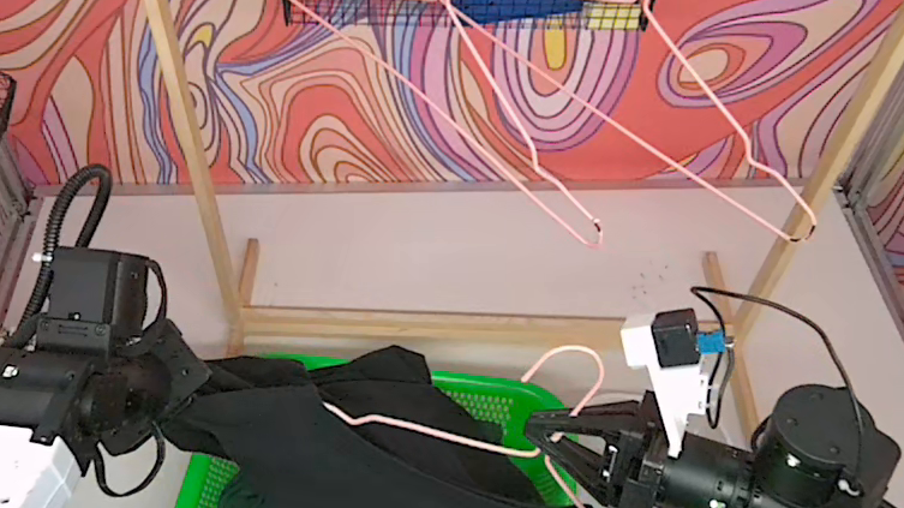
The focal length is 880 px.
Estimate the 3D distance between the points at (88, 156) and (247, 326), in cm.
37.6
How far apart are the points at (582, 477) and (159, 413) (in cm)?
32.6
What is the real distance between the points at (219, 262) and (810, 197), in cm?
60.0
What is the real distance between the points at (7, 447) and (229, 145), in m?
0.772
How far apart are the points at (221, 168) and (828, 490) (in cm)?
92.1
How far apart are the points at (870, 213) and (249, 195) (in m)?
0.894
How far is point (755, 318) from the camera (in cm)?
99.0
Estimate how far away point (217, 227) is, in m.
0.916
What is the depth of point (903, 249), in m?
1.183
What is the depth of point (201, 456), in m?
0.864
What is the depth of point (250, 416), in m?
0.708
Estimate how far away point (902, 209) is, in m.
1.183
